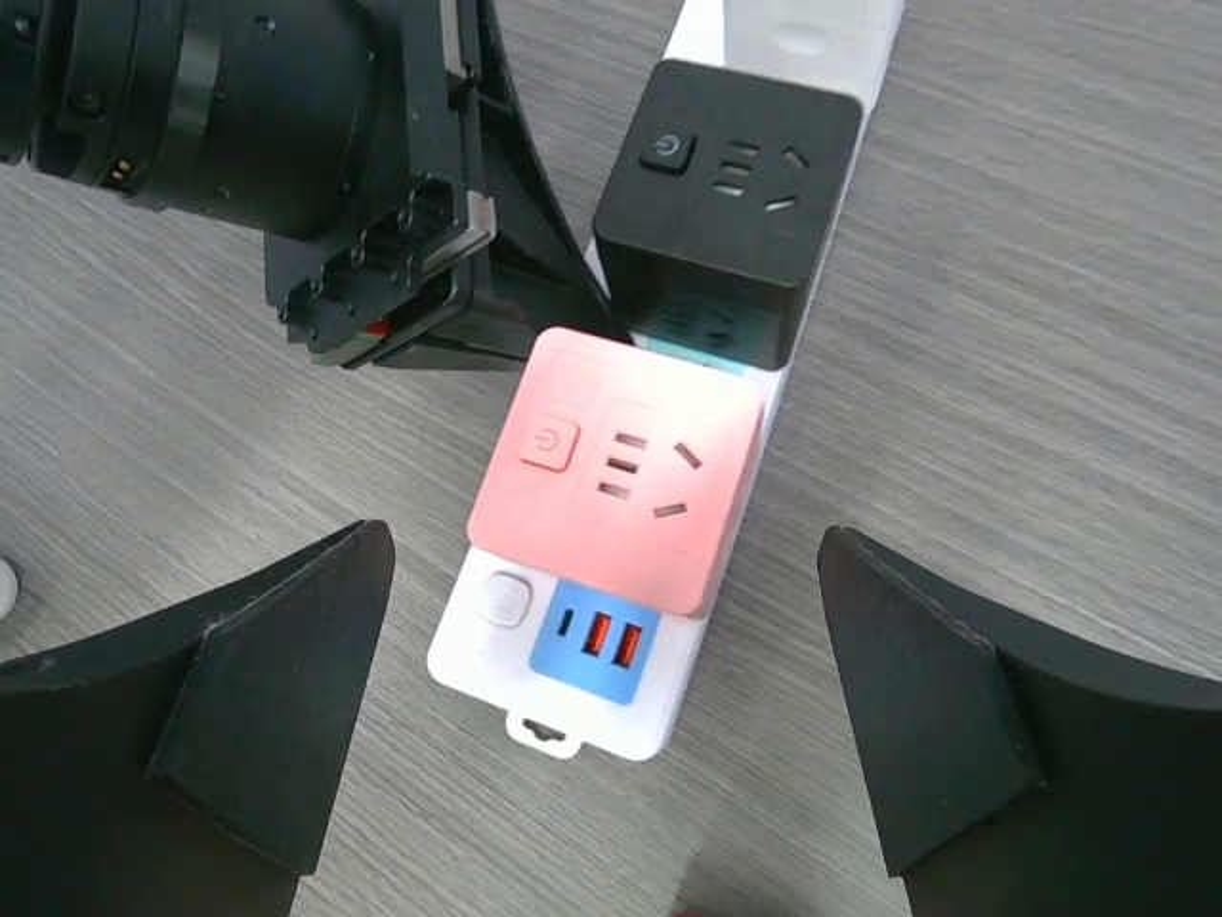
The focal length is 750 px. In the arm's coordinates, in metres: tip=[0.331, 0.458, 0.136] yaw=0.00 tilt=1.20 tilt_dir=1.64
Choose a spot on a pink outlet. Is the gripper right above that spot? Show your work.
Pink outlet: pixel (613, 491)
Going straight down, the gripper lands at: (621, 570)
Offset right in the picture ≈ -0.001 m
Offset up in the picture ≈ 0.018 m
Picture right, in the arm's axes = (cos(yaw), sin(yaw)) = (cos(0.00), sin(0.00)) = (1.000, 0.000)
Picture up, in the arm's axes = (-sin(yaw), cos(yaw)) = (0.000, 1.000)
Move = offset right · picture right + offset up · picture up = -0.001 · (1.000, 0.000) + 0.018 · (0.000, 1.000) = (-0.001, 0.018) m
Target = tip + move = (0.331, 0.458) + (-0.001, 0.018) = (0.330, 0.476) m
Distance to move = √((-0.001)² + 0.018²) = 0.018 m
Lined up (within 0.02 m)? 0.018 < 0.02, so yes
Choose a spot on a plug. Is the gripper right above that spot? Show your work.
Plug: pixel (715, 220)
Going straight down, the gripper lands at: (621, 570)
Offset right in the picture ≈ 0.026 m
Offset up in the picture ≈ 0.086 m
Picture right, in the arm's axes = (cos(yaw), sin(yaw)) = (cos(0.00), sin(0.00)) = (1.000, 0.000)
Picture up, in the arm's axes = (-sin(yaw), cos(yaw)) = (0.000, 1.000)
Move = offset right · picture right + offset up · picture up = 0.026 · (1.000, 0.000) + 0.086 · (0.000, 1.000) = (0.026, 0.086) m
Target = tip + move = (0.331, 0.458) + (0.026, 0.086) = (0.357, 0.544) m
Distance to move = √(0.026² + 0.086²) = 0.090 m
Lined up (within 0.02 m)? 0.090 ≥ 0.02, so no
